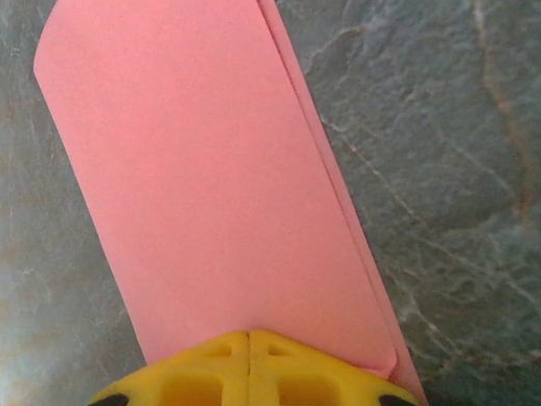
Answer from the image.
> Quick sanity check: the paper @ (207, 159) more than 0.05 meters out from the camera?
Yes.
